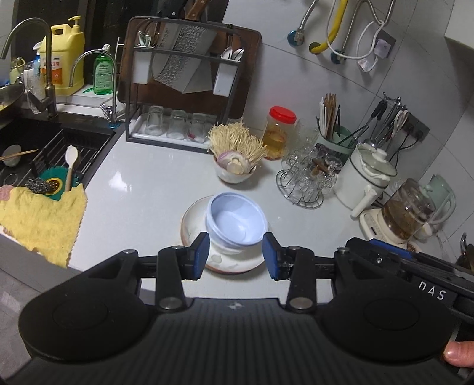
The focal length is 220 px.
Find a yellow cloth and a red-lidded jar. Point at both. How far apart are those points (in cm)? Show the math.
Yellow cloth: pixel (53, 235), depth ≈ 33.6 cm
Red-lidded jar: pixel (280, 119), depth ≈ 67.9 cm
Difference across the image ≈ 61.0 cm
Depth difference = 67.9 − 33.6 = 34.3 cm
Straight-line distance = √(difference across the image² + depth difference²) = √(61.0² + 34.3²) = 70.0 cm
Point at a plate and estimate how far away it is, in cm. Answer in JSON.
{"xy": [221, 262], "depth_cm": 41.0}
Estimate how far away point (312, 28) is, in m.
0.541
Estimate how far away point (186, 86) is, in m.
0.542
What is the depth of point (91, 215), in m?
0.410
